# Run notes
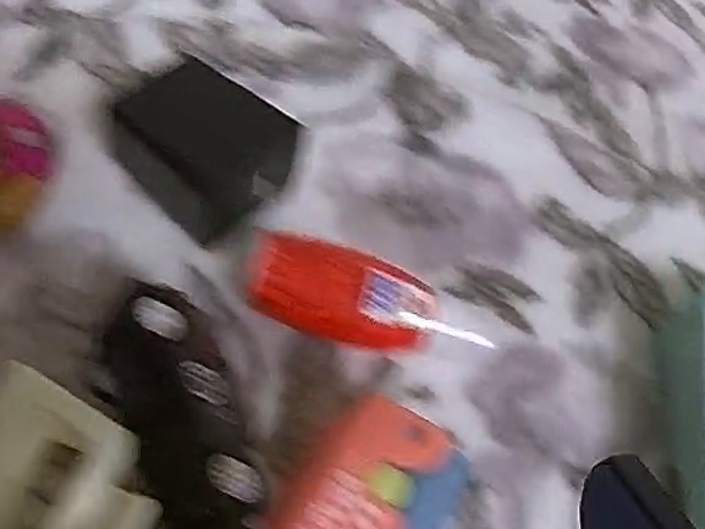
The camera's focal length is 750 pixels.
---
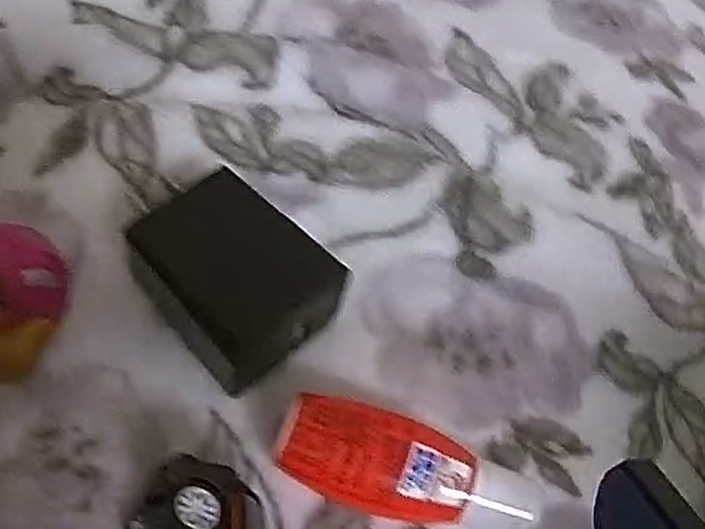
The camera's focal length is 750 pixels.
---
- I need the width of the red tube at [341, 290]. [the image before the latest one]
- 2.7 cm
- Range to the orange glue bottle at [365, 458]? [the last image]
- 18.6 cm
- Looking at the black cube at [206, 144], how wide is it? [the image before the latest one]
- 5.7 cm
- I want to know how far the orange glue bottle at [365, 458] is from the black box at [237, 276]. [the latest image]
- 5.8 cm
